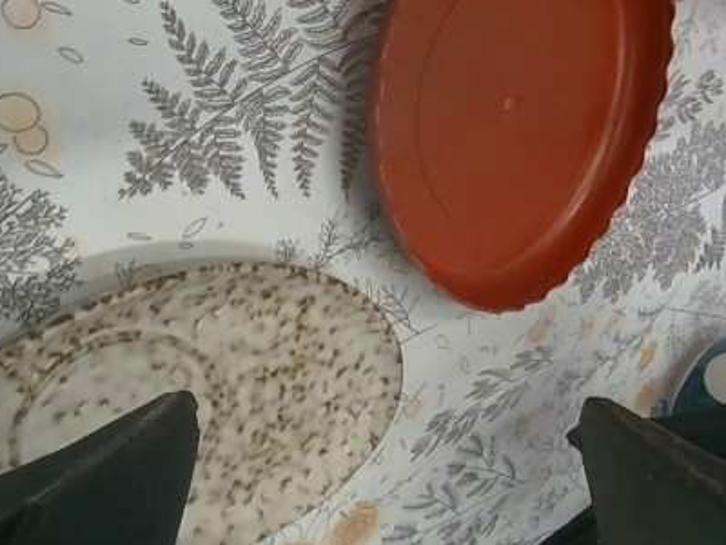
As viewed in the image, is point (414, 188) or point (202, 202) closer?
point (202, 202)

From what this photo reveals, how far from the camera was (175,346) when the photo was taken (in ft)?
0.75

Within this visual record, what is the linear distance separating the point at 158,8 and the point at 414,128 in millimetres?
102

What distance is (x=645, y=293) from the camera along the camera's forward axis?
0.43 metres

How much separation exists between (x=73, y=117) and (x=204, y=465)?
126 millimetres

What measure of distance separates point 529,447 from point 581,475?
0.279 ft

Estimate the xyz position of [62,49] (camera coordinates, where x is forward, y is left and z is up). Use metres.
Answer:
(0.188, 0.076, 0.056)

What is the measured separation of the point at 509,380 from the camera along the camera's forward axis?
370mm

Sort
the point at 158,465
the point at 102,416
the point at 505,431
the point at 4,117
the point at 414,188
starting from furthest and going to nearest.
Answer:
the point at 505,431 > the point at 414,188 > the point at 102,416 > the point at 4,117 > the point at 158,465

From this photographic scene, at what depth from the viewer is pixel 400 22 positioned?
0.23 metres

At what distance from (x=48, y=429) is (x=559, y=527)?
1.218 ft

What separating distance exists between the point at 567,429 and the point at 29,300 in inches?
12.93

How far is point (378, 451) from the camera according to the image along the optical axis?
1.050ft

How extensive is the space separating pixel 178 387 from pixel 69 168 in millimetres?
78

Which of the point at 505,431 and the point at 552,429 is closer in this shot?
the point at 505,431

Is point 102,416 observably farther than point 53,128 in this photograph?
Yes

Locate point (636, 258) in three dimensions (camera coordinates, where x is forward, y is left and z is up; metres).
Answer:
(0.411, -0.160, 0.008)

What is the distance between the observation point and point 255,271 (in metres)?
0.23

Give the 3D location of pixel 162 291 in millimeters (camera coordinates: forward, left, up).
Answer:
(216, 60, -6)

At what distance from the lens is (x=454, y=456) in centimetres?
36.2

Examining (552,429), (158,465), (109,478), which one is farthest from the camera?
(552,429)

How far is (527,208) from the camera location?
1.071ft

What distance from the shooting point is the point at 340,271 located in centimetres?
27.1
